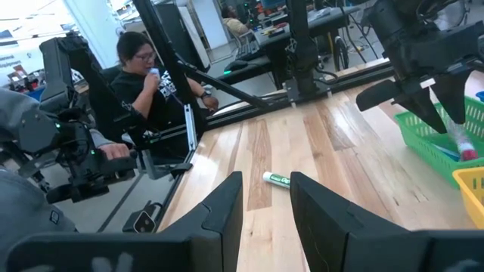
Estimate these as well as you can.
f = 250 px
### so is the green marker at 271,177 left of the tool tip or what
No.

### How much does the wrist need to advance for the fingertips to be even with the green marker at 271,177?
31.0 centimetres.

